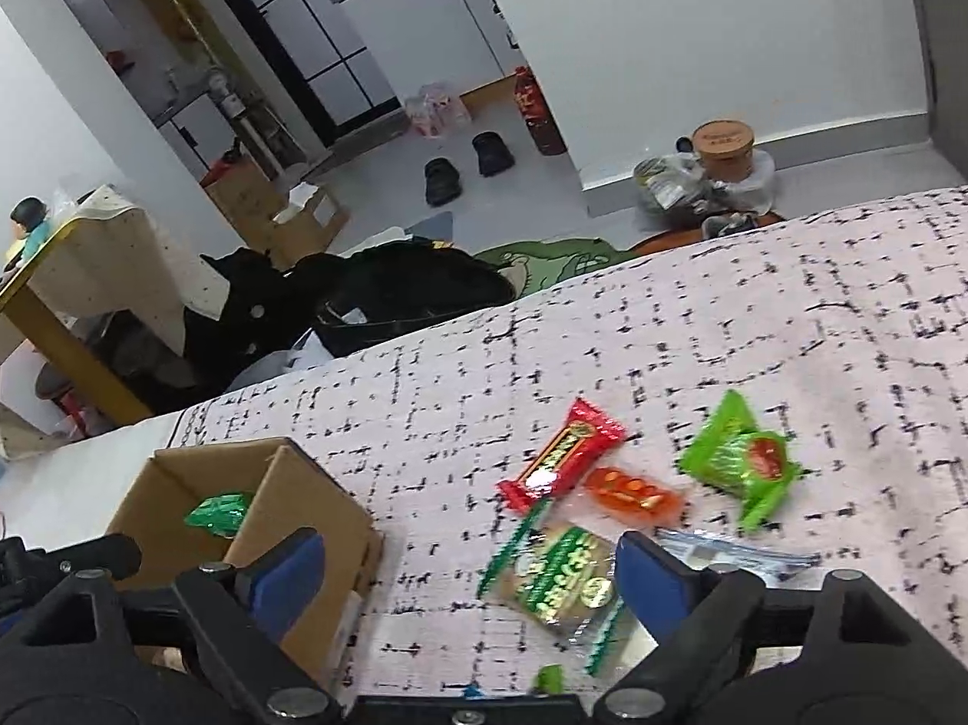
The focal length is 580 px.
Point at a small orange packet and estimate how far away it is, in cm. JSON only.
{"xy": [636, 492], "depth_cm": 25.4}
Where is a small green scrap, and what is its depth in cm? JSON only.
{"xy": [548, 678], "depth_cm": 22.4}
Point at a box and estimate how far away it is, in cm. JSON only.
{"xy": [267, 508], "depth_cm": 26.7}
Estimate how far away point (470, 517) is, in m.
0.324
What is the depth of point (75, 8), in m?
1.912
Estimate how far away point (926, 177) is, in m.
0.901
